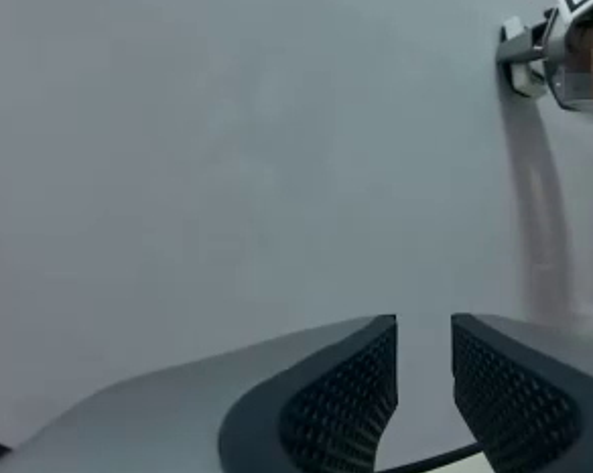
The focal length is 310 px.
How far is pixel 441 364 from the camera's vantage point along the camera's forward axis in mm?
317

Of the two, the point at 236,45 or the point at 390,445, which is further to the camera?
the point at 390,445

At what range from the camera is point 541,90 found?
0.283m

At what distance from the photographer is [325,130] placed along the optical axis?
0.258 m

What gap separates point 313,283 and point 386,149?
0.451 ft

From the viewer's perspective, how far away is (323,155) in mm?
260

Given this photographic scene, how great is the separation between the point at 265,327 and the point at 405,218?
157 millimetres

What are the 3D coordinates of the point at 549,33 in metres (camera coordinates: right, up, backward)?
(0.246, 0.210, -0.194)

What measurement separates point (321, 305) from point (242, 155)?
0.456ft

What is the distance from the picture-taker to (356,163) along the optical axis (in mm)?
267

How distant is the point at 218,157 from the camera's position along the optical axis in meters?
0.242

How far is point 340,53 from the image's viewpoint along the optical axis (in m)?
0.250

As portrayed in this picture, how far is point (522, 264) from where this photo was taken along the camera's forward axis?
0.337m

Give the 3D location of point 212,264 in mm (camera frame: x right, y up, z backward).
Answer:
(-63, -22, -252)

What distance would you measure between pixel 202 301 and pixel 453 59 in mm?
346

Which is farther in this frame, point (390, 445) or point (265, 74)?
point (390, 445)

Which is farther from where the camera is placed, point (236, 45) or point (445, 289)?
point (445, 289)

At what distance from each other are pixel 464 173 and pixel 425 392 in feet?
0.827

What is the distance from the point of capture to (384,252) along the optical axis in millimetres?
284

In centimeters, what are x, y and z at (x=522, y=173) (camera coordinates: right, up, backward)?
(29.0, 7.4, -32.0)
